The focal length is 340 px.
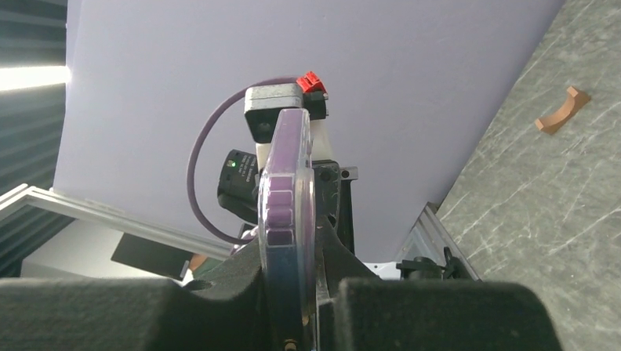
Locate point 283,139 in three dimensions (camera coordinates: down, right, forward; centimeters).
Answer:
(-1.2, -0.9, 11.3)

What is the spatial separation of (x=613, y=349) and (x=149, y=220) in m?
0.888

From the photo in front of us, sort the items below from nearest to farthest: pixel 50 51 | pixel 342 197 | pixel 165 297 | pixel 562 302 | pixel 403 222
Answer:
pixel 165 297, pixel 342 197, pixel 562 302, pixel 403 222, pixel 50 51

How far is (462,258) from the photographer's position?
664mm

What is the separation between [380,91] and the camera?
739 mm

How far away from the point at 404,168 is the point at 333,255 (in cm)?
75.3

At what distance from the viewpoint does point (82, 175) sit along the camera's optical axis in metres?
0.802

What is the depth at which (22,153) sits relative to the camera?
2.577 metres

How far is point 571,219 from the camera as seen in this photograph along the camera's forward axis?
475mm

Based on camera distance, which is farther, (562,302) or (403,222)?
(403,222)

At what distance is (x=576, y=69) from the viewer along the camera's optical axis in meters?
0.557

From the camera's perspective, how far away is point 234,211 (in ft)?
1.178

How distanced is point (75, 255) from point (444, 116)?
350.3cm

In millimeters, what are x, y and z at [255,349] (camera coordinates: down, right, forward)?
(36, -11, 69)

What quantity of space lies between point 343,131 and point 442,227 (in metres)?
0.313

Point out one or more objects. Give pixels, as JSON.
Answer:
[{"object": "transparent soft phone case", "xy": [309, 224]}]

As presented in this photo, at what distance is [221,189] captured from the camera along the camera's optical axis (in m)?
0.341

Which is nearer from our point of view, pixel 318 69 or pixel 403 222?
pixel 318 69
